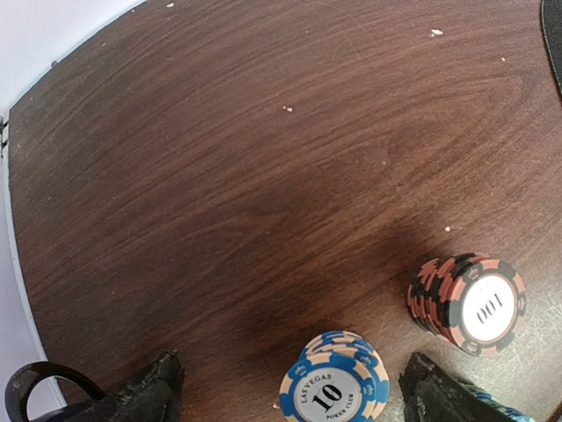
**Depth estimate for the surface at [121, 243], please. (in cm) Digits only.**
16

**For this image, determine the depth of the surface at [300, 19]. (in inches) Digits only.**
7

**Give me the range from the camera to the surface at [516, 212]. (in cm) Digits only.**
14

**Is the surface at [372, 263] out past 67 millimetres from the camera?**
Yes.

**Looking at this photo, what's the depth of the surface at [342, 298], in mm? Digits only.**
141

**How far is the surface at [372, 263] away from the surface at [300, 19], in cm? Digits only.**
17

